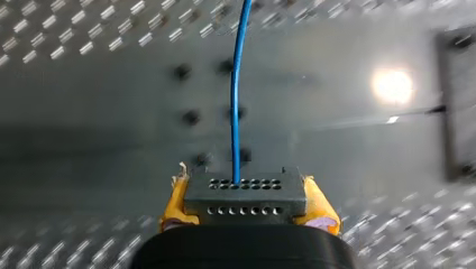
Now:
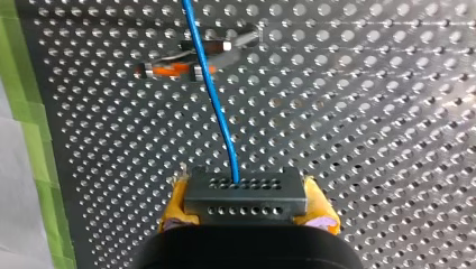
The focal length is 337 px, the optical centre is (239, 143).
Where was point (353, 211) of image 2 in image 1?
out of view
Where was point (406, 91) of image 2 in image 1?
out of view
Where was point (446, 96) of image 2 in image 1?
out of view
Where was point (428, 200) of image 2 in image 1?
out of view
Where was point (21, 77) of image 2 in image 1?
out of view
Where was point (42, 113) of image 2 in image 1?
out of view
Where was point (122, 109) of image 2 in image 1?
out of view
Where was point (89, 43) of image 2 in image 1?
out of view
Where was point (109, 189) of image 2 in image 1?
out of view
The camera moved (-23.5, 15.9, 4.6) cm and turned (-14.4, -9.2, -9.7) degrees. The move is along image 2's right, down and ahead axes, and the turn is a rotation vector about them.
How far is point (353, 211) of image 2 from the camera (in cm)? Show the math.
Match in image 1: out of view, so can't triangulate
Depth: about 34.1 cm
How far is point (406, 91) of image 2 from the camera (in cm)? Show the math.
Match in image 1: out of view, so can't triangulate
Depth: about 28.4 cm
